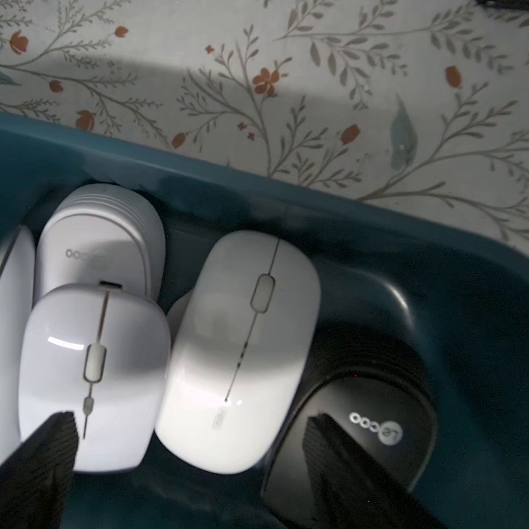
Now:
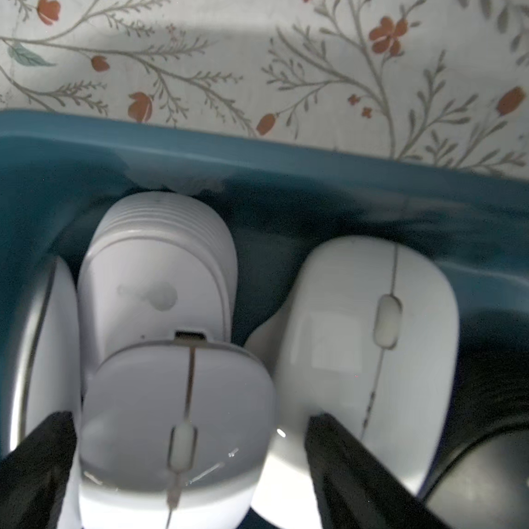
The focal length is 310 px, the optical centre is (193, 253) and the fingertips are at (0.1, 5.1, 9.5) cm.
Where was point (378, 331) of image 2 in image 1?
[255, 299]
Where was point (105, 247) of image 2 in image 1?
[59, 219]
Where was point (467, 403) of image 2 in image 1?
[319, 358]
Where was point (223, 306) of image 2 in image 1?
[146, 272]
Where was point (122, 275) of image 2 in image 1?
[70, 241]
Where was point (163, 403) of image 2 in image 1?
[81, 328]
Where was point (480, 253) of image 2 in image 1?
[338, 250]
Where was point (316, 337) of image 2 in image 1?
[210, 301]
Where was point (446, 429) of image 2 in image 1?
[304, 376]
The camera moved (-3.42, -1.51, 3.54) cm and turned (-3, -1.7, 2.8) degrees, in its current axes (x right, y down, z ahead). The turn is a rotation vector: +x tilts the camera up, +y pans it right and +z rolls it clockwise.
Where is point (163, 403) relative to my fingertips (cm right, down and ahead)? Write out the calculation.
Match in image 1: (81, 328)
Lens distortion: small
With the camera's turn undone = (81, 328) rotated by (3, 1.7, -2.8) degrees = (96, 315)
Parallax in y = 315 - 403 = -88 px
Pixels from centre = 315 - 253 = 62 px
Depth = (focal length * move down - pixels from centre * move ahead) / parallax = (310 * (-1.51) - 62 * 3.54) / (-88) = (-468.1 - 219.48) / (-88) = -687.58 / (-88) = 7.8 cm
Right of the camera ~ -0.8 cm
Down from the camera ~ 3.5 cm
From the fingertips = (right, down, depth) - fingertips = (-0.8, 3.5, 7.8) - (0.1, 5.1, 9.5) = (-0.9, -1.6, -1.7) cm
Between the fingers? no
